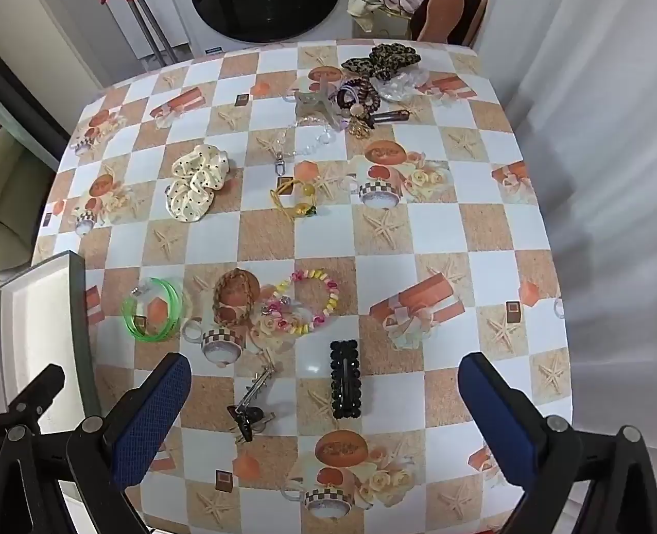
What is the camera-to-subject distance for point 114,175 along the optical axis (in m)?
0.391

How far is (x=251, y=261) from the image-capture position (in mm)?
344

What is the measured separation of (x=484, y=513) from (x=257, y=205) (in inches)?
17.83

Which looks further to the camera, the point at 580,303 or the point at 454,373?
the point at 580,303

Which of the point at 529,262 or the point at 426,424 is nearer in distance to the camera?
the point at 426,424

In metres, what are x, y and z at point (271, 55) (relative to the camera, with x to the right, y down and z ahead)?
(-0.094, -0.354, 0.440)

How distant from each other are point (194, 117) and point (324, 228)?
0.277 meters

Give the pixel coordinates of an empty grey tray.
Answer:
(44, 327)

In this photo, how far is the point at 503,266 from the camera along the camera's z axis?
13.12 inches

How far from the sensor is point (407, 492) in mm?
262

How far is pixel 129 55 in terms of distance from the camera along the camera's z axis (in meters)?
0.812

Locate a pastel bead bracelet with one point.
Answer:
(310, 299)

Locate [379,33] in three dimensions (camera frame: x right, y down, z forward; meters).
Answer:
(0.182, -0.822, 0.889)

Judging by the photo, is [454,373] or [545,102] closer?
[454,373]

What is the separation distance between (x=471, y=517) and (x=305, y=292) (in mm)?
325

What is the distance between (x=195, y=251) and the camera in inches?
13.79

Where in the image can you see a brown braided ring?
(237, 298)

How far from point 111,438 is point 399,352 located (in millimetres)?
287

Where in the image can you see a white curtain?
(641, 172)

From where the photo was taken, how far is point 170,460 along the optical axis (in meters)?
0.278

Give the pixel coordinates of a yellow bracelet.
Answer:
(294, 199)

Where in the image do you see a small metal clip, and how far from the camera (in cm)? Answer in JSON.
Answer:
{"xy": [246, 400], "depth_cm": 29.9}

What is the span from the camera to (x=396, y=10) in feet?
2.102
